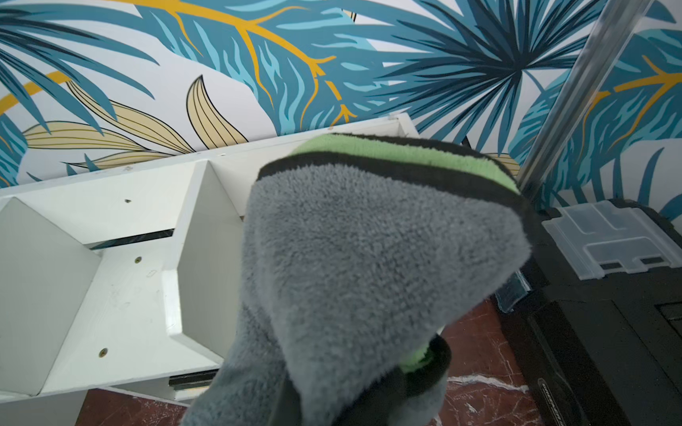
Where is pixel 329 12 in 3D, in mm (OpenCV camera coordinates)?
(-18, -265, 369)

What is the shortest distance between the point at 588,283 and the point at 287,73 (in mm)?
482

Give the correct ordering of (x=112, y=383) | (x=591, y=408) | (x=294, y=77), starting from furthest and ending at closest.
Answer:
(x=294, y=77) > (x=591, y=408) > (x=112, y=383)

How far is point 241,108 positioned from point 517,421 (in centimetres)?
62.0

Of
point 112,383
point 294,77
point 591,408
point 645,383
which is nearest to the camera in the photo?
point 112,383

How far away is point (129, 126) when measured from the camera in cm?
45.0

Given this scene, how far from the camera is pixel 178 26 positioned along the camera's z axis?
1.171 ft

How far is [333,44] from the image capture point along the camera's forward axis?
15.70 inches

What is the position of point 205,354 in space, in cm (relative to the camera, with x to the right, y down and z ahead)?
(-10.3, 9.9, 20.1)

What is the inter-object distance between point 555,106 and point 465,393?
50.0 cm

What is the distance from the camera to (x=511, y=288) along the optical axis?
39.7 cm

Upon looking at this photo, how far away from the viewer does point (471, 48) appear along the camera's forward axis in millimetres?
426

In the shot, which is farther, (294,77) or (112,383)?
(294,77)

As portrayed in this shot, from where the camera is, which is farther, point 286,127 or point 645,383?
point 286,127

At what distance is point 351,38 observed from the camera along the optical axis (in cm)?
39.6

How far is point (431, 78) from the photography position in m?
0.455

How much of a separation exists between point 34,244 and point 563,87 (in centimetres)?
76.8

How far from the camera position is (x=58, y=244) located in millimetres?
265

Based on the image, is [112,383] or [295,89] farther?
[295,89]

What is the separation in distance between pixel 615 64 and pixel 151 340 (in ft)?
2.374

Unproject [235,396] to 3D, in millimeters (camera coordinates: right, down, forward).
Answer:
(-27, 44, 69)

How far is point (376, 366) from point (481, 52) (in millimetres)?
506

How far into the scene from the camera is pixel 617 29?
0.403 m
